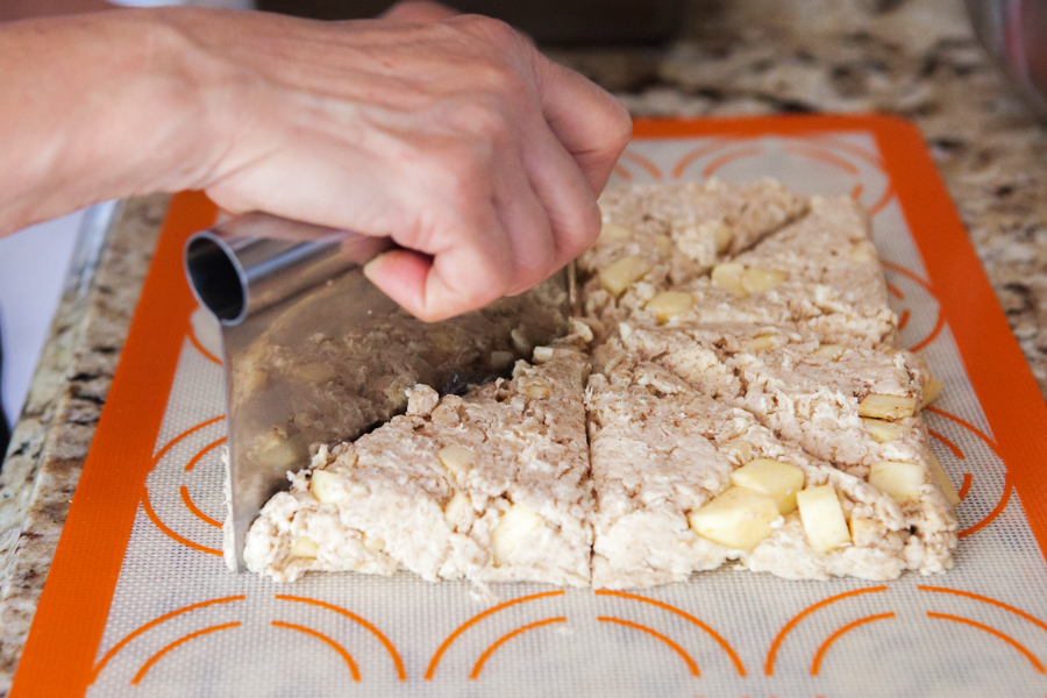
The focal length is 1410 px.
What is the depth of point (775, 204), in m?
0.58
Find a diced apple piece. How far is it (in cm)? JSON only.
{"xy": [736, 518], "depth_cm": 43.8}
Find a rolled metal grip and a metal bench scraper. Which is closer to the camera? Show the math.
Rolled metal grip: pixel (269, 262), depth ≈ 39.8 cm
Metal bench scraper: pixel (332, 346), depth ≈ 45.6 cm
Depths: 39.8 < 45.6
Closer: rolled metal grip
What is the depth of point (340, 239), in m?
0.41
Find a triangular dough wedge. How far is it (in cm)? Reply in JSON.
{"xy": [698, 469], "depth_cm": 45.1}
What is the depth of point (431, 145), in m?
0.39
